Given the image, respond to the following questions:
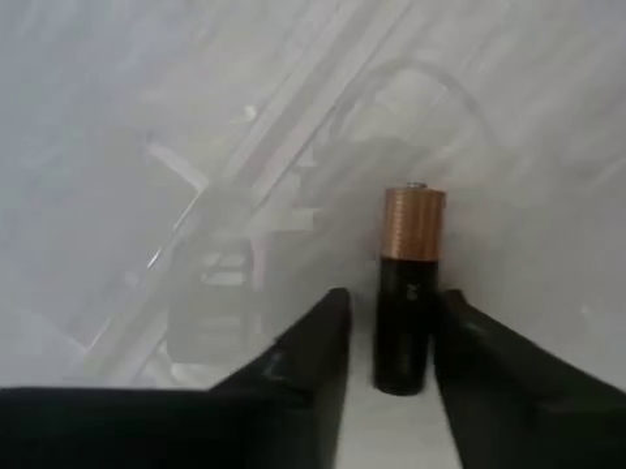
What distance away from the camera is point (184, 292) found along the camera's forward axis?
0.103 metres

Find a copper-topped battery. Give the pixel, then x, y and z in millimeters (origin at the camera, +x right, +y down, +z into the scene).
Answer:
[408,306], at (20, 15, 88)

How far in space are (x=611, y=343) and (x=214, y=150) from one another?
0.341ft

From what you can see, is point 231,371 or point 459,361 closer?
point 459,361

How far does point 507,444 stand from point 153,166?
91mm

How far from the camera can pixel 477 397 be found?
0.231 ft

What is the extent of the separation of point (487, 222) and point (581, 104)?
0.108ft

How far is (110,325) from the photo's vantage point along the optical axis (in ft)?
0.347

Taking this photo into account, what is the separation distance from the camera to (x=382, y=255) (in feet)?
0.296

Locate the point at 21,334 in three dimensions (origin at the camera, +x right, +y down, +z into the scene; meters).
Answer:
(-0.072, 0.025, 0.108)

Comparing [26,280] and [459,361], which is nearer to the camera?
[459,361]

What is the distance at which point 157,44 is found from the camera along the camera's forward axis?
9.8 cm

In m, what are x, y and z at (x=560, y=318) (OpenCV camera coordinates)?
(0.058, 0.020, 0.096)

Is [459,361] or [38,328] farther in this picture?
[38,328]

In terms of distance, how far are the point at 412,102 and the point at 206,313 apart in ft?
0.226

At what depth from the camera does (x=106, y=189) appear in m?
0.102

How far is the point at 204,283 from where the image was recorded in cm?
10.3

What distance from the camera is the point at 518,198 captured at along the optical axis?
9.4cm
